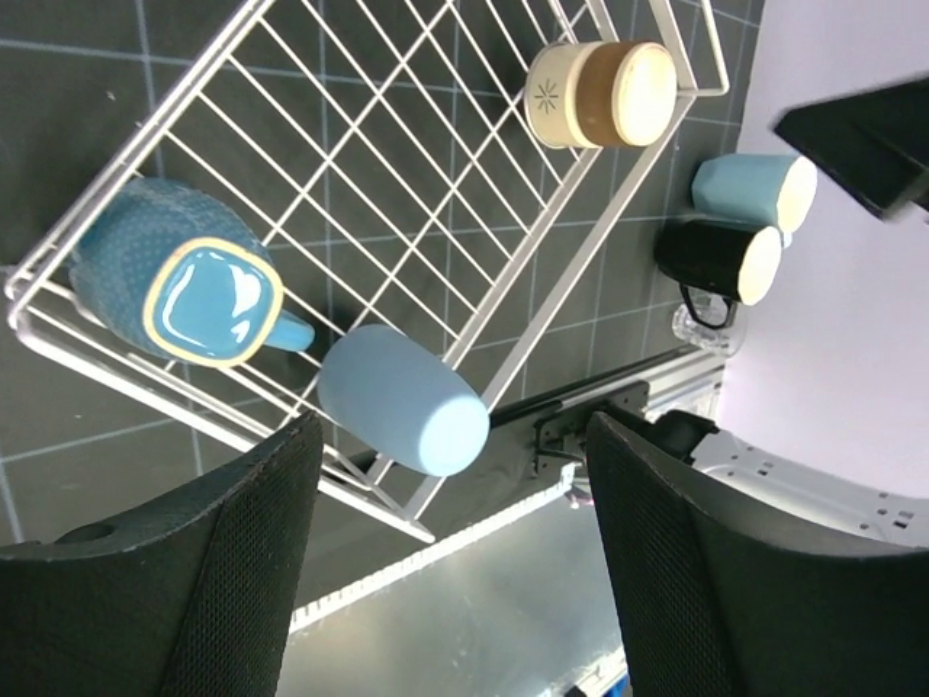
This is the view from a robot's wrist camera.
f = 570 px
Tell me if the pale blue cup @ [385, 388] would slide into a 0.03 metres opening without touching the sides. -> no
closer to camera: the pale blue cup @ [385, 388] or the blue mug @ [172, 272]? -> The blue mug is closer to the camera.
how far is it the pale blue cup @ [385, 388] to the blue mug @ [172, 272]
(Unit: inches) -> Estimated: 5.9 inches.
